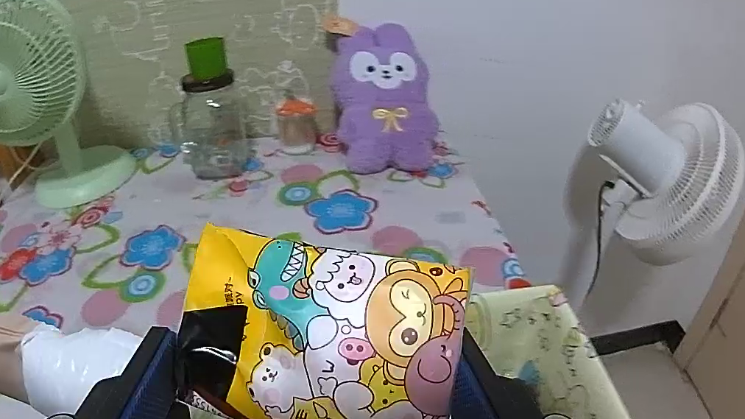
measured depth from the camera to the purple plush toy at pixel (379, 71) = 58.4 cm
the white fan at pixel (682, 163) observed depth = 52.7 cm
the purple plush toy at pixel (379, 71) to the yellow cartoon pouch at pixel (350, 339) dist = 54.2 cm
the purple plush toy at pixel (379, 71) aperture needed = 12.0 cm
